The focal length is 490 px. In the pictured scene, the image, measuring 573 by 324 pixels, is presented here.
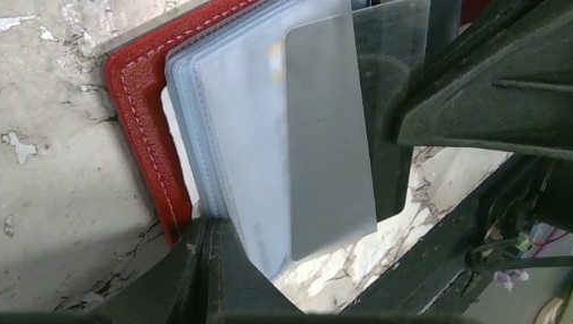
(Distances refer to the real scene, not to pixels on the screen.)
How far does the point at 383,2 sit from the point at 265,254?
0.087 m

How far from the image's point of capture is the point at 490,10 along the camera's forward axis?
174 mm

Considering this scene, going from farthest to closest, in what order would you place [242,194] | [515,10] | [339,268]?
[339,268] → [515,10] → [242,194]

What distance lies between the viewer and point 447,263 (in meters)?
0.340

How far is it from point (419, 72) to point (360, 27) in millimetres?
34

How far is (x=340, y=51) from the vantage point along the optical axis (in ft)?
0.481

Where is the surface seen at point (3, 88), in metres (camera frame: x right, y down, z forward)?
(-0.059, -0.015, 0.095)

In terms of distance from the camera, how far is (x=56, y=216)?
113 millimetres

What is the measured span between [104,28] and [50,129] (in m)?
0.026

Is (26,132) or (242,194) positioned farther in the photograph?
(242,194)

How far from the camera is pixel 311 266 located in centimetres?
21.1

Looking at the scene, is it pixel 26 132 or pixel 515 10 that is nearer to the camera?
pixel 26 132

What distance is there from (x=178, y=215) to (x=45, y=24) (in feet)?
0.204

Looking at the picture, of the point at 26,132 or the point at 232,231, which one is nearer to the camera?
the point at 26,132

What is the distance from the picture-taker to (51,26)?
0.098 meters

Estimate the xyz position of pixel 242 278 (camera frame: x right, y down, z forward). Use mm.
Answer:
(-9, 23, 94)

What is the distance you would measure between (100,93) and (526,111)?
141mm

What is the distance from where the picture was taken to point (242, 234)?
147 mm

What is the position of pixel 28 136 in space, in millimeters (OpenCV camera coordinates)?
(-57, -6, 102)

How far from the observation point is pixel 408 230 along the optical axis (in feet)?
0.898

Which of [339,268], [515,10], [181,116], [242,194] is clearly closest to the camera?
[181,116]

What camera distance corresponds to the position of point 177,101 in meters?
0.118
